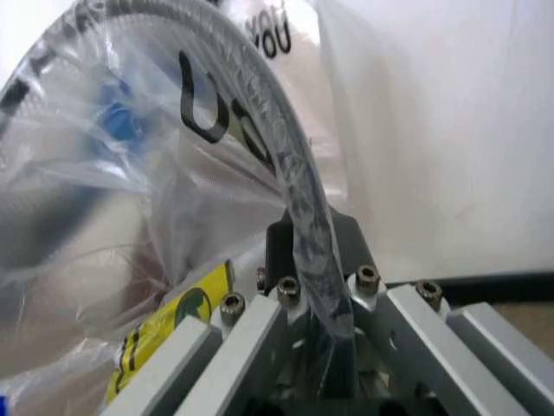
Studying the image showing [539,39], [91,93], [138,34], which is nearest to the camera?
[138,34]

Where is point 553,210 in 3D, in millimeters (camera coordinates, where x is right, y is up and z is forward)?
(443, 0, 442)

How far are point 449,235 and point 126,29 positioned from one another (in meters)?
0.536

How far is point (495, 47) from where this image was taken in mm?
380

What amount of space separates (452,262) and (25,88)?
1.967ft

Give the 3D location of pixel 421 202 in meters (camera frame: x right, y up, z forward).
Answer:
(0.255, 0.010, 0.485)

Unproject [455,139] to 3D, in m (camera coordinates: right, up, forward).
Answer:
(0.282, 0.083, 0.435)

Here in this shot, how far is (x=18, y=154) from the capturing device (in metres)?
0.157

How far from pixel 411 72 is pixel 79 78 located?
420 millimetres

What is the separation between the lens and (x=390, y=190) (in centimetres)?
49.0

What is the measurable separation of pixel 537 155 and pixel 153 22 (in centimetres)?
53.6

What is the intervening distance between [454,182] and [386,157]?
0.373ft

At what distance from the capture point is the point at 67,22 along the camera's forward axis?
129 millimetres

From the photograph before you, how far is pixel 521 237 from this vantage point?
0.468 metres

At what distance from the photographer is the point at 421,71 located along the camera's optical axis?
41.2 cm

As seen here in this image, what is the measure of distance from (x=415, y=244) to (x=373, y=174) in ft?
0.435

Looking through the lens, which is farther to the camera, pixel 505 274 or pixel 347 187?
pixel 505 274

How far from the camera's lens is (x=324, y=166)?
0.420 meters

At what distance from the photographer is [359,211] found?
0.517 meters

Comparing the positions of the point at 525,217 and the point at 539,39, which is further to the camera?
the point at 525,217

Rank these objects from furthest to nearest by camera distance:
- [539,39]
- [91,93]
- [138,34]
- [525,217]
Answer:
[525,217], [539,39], [91,93], [138,34]

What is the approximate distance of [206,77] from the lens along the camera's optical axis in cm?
13.1
